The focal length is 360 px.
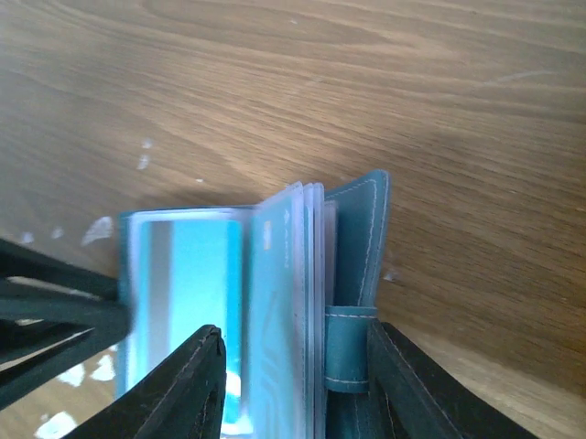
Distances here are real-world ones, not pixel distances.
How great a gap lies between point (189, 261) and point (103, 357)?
9.7 cm

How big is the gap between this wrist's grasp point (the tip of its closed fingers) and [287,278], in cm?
2.0

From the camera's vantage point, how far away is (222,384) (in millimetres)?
98

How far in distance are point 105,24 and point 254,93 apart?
13.6cm

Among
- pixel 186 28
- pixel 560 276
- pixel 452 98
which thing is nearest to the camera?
pixel 560 276

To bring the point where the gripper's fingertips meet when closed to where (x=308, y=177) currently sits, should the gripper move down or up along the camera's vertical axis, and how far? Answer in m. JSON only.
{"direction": "up", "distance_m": 0.052}

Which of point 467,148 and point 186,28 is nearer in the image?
point 467,148

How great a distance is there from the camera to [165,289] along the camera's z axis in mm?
162

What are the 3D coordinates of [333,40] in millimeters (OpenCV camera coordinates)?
(18, -81, 161)

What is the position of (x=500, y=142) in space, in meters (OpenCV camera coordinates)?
(0.074, -0.028, 0.128)

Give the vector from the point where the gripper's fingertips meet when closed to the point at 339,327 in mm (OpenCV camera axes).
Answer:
(12, -4, 1)

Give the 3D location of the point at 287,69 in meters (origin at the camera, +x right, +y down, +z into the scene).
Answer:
(-0.004, -0.072, 0.170)

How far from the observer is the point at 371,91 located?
151 millimetres

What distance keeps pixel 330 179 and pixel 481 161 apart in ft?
0.192

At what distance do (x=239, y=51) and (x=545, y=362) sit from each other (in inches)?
7.32

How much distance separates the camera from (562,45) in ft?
0.403

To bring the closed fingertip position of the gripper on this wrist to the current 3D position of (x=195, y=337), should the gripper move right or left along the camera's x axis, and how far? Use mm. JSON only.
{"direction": "left", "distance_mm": 24}

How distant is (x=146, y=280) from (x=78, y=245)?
8.7cm

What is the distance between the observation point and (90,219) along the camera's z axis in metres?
0.219

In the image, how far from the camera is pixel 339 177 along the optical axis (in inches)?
6.02

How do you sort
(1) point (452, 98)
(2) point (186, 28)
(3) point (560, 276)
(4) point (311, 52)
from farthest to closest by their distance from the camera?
(2) point (186, 28) > (4) point (311, 52) > (1) point (452, 98) > (3) point (560, 276)

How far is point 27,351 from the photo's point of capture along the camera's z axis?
180mm

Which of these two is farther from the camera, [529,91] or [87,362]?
[87,362]

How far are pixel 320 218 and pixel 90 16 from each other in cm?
24.8

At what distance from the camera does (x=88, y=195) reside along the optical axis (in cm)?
22.2

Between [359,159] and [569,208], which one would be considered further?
[359,159]

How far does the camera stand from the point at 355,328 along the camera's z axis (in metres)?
0.095
